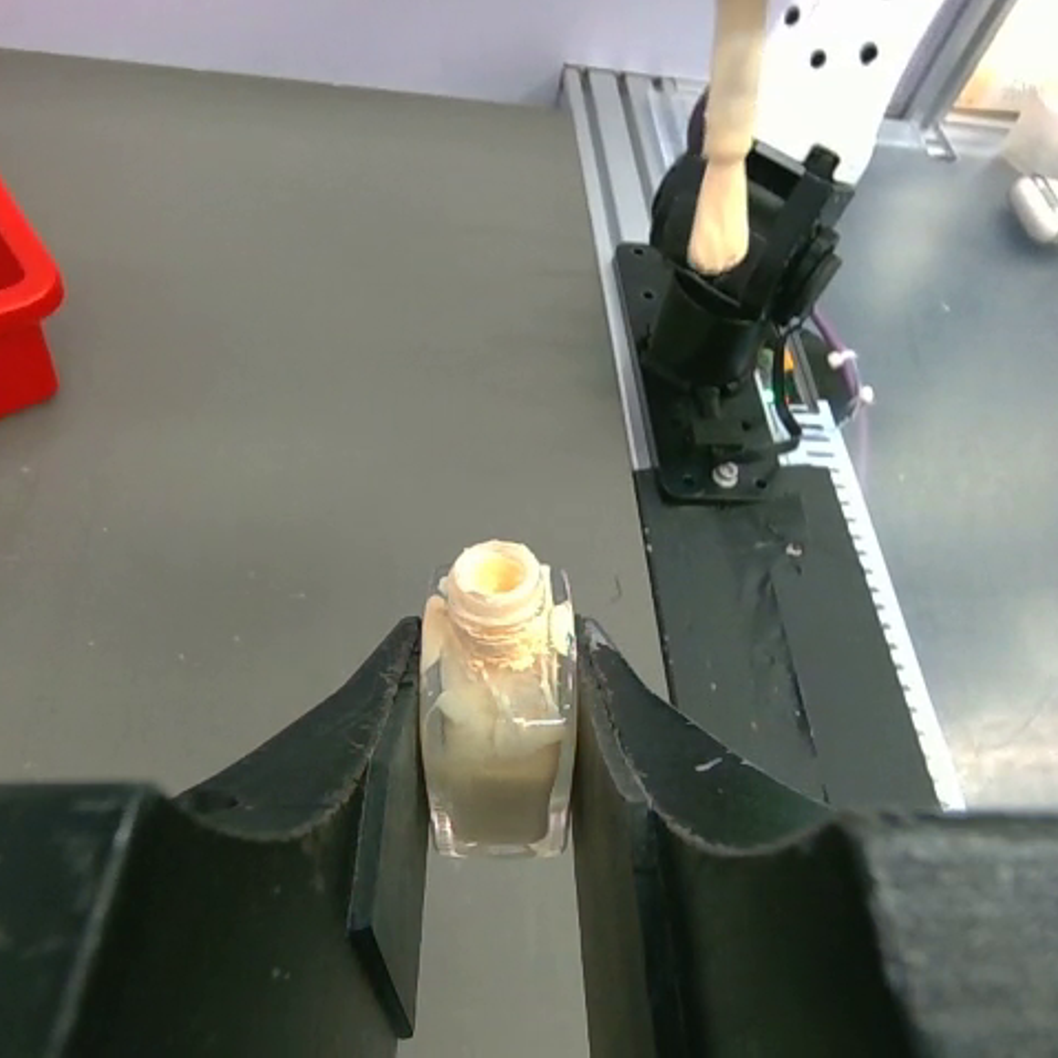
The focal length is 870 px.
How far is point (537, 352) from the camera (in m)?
0.502
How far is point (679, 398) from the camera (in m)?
0.483
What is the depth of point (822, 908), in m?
0.036
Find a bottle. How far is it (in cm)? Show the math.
Pixel: (500, 632)
Edge pixels: (422, 699), (575, 699)
Size in pixels = 575 - 422 = 153 px
True size ≈ 2.0 cm
Distance = focal length * true size / size in pixels = 870 * 2.0 / 153 = 11.4 cm
